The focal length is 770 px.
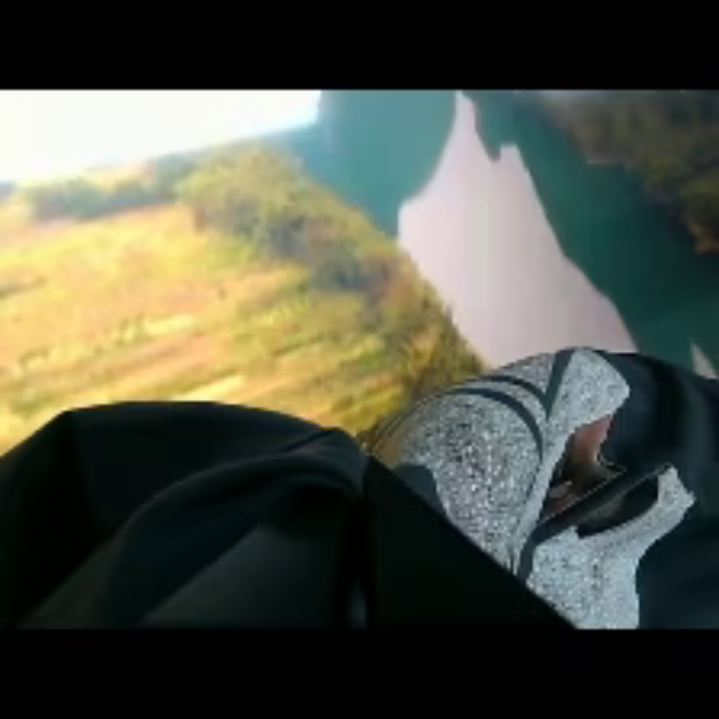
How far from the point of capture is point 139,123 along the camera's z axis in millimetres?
351

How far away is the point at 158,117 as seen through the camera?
1.173 feet
